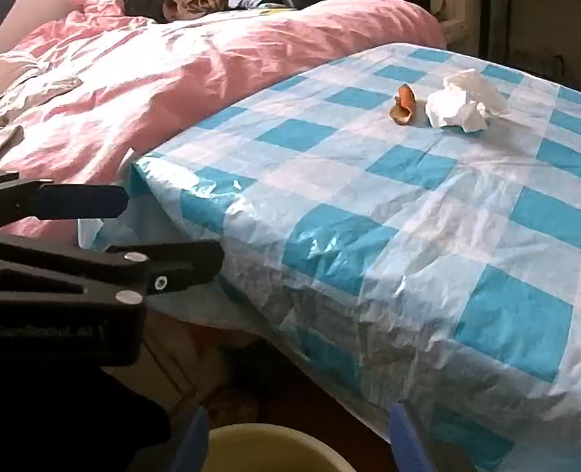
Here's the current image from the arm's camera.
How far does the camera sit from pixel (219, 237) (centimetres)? Estimated at 28.6 centimetres.
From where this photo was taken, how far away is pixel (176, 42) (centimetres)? Estimated at 62.5 centimetres.
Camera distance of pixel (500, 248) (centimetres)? 21.4 centimetres, roughly.
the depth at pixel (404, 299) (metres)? Looks like 0.197 metres.
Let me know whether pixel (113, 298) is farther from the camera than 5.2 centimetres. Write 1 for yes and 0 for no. 1
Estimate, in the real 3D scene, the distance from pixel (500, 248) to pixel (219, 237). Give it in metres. Best guess: 0.190 metres.
